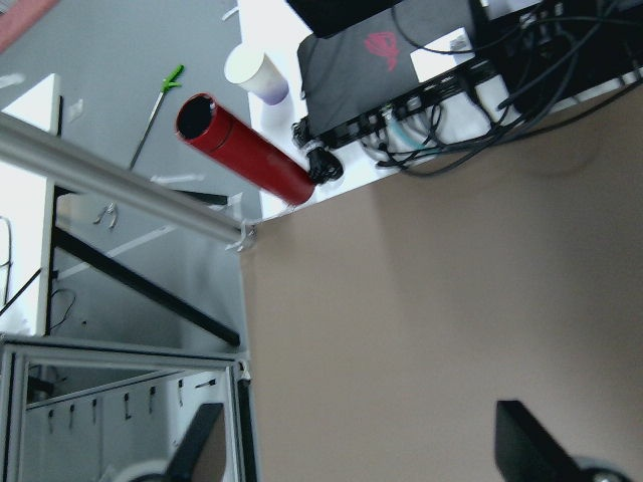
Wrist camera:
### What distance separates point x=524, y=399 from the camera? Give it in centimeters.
45.9

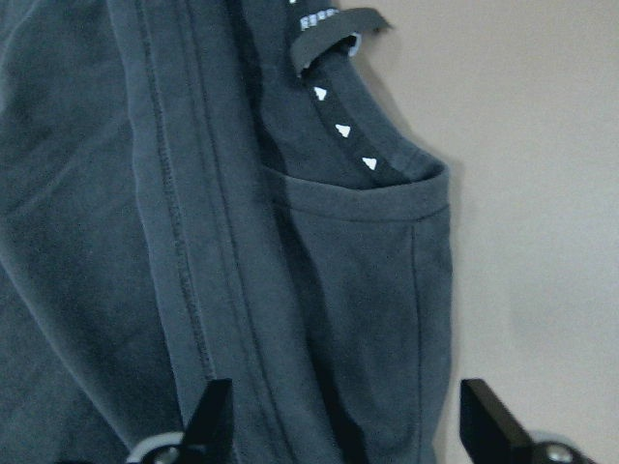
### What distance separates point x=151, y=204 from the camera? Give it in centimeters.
22.2

